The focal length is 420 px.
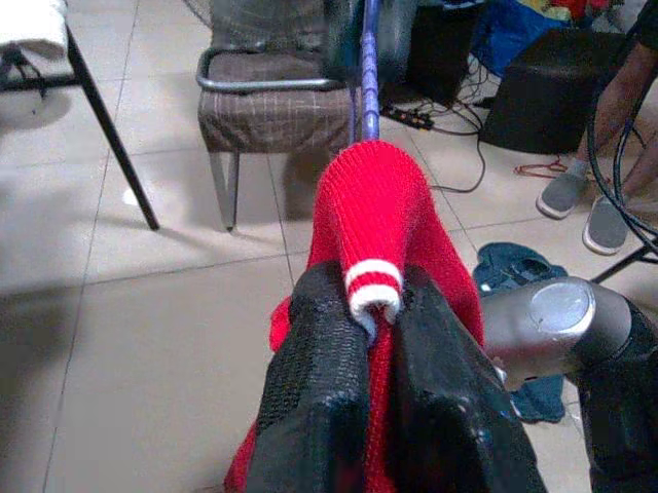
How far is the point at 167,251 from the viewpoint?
3.969ft

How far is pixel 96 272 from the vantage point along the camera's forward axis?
1.144 meters

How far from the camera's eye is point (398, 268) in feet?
0.218

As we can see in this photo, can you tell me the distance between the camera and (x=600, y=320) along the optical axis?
0.285 metres

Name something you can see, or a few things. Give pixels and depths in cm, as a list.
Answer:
- chair (272,97): 97.5 cm

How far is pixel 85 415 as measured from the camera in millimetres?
910

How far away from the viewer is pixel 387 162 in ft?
0.257

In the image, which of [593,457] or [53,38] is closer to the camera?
[593,457]

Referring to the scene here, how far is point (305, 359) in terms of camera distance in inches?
2.37

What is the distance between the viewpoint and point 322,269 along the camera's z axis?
82 mm

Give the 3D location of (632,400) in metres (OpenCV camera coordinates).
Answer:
(0.191, 0.096, 0.267)

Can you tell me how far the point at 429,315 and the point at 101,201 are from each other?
1.464m

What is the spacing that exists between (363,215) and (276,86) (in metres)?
1.002

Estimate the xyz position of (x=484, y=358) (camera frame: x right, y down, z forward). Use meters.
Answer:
(0.025, 0.018, 0.068)

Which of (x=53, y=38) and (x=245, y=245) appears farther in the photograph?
(x=245, y=245)

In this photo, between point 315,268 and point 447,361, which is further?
point 315,268

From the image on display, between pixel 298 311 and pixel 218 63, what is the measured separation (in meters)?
1.142
